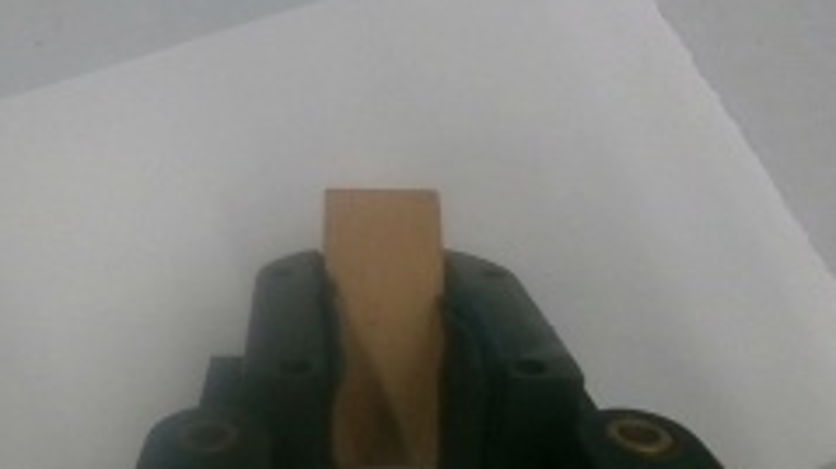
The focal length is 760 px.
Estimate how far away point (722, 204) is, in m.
0.124
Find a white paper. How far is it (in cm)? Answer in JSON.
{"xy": [33, 236], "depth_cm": 11.9}
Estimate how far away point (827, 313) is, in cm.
11.9
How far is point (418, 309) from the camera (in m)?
0.093
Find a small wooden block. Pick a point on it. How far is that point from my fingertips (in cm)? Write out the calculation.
Where the fingertips would meet: at (377, 341), depth ≈ 11.2 cm
Small wooden block: at (383, 222), depth ≈ 9.6 cm
Ahead = object depth - fingertip depth = 9.6 - 11.2 = -1.6 cm
Right of the fingertips ≈ -0.1 cm
Down from the fingertips ≈ -1.6 cm
Total distance = √(ahead² + right² + down²) = √((-1.6)² + (-0.1)² + (-1.6)²) = 2.3 cm
